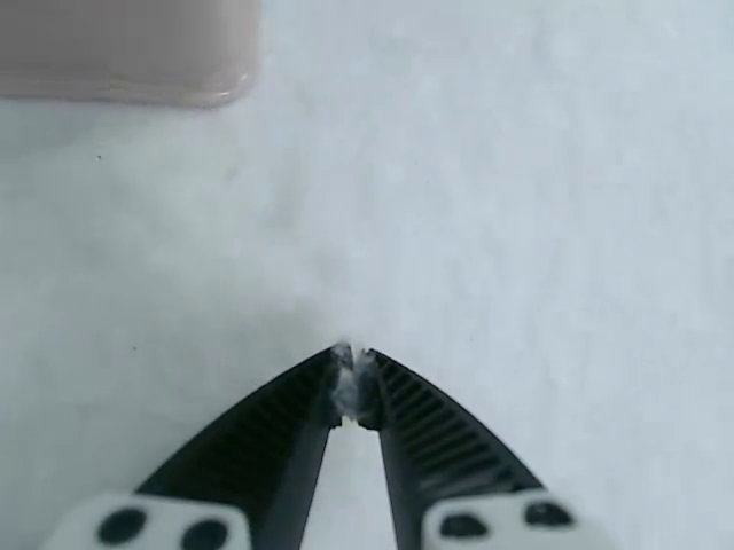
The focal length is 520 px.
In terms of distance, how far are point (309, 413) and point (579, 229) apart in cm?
12.5

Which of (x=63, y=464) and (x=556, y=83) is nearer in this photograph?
(x=63, y=464)

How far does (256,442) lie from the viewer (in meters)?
0.098

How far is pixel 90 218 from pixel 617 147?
188mm

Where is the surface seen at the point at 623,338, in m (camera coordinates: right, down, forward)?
(0.083, 0.022, 0.176)

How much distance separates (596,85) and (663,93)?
0.092ft

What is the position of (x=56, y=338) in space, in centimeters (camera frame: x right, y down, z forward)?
(-9.4, 1.9, 15.2)

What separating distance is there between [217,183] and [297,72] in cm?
5.3

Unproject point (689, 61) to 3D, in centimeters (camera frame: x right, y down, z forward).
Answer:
(12.9, -8.9, 21.4)

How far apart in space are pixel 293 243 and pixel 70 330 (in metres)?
0.070

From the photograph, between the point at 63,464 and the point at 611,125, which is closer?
the point at 63,464

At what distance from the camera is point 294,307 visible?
0.164 metres

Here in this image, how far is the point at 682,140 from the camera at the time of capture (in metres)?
0.202

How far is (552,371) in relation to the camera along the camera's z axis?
17.0cm

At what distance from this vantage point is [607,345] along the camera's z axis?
0.574ft

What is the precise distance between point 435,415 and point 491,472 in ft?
0.068

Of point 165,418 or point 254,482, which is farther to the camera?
point 165,418

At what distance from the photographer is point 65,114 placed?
173mm

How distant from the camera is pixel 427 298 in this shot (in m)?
0.172

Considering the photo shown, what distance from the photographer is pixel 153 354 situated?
6.07 inches

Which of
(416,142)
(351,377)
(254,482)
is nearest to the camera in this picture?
(254,482)

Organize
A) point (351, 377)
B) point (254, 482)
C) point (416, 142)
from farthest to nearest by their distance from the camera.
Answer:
point (416, 142) > point (351, 377) > point (254, 482)

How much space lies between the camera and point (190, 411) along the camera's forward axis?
151 millimetres
